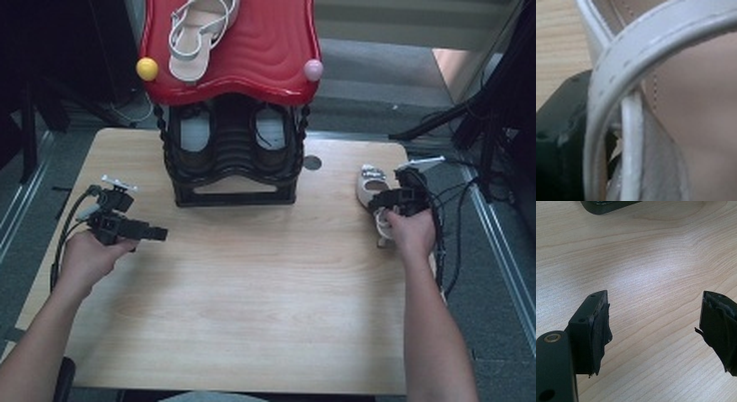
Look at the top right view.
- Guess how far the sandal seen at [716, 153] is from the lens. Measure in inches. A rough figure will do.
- 4 in
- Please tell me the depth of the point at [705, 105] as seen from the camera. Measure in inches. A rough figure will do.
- 4 in
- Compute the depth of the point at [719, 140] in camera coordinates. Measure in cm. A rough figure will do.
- 10 cm
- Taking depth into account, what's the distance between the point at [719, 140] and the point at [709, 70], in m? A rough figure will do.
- 0.02 m
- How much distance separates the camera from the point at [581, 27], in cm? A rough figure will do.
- 14 cm
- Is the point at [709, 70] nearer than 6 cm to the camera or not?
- No
